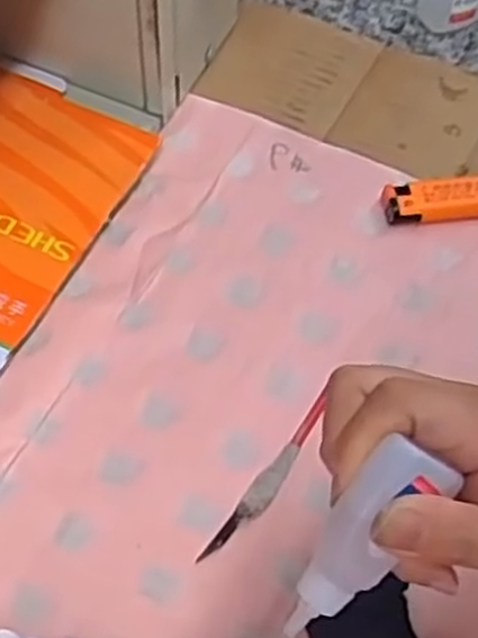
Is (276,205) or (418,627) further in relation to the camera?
(276,205)

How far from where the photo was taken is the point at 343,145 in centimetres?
54.3

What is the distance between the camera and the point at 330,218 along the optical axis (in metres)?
0.51

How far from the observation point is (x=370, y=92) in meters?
0.57

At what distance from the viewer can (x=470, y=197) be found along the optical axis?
50.5 centimetres

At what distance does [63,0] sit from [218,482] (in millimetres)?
286

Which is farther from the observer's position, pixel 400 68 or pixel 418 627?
pixel 400 68

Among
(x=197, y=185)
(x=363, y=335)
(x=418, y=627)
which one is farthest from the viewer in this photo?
(x=197, y=185)

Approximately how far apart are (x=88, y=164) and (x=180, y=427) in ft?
0.54

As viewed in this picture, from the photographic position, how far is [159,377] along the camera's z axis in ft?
1.48

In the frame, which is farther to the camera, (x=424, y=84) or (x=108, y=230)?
(x=424, y=84)

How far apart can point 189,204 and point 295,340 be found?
106mm

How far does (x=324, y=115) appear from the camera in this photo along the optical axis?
0.56 m

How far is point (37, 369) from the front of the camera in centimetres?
44.4

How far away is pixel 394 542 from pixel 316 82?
0.37 meters

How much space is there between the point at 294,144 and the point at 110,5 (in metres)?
0.13

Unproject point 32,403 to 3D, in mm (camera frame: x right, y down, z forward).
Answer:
(-104, 42, 433)

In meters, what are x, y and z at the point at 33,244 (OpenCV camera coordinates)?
(-0.111, -0.040, 0.474)

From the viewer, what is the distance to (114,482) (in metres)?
0.41

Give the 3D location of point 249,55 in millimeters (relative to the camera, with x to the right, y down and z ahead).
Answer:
(5, -166, 588)

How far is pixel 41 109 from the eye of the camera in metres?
0.53

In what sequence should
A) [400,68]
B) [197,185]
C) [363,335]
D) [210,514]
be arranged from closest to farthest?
[210,514] < [363,335] < [197,185] < [400,68]

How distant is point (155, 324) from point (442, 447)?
0.21 m
